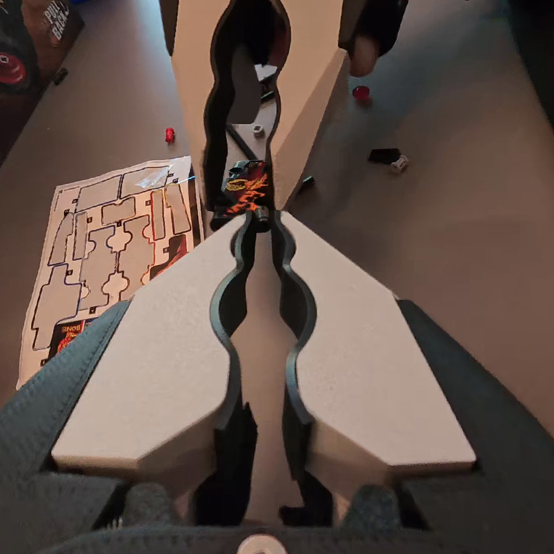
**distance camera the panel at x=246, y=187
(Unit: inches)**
Roughly 7.2 inches.

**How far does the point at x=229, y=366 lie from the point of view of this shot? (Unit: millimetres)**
Estimated at 80 millimetres.

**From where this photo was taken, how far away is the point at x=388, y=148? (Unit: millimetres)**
250 millimetres.

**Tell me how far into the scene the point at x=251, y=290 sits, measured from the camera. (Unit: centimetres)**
It's 22.4 centimetres away.

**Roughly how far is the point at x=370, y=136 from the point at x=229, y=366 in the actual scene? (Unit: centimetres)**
About 21.4 centimetres, straight-line.

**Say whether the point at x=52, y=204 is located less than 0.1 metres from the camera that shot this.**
No.

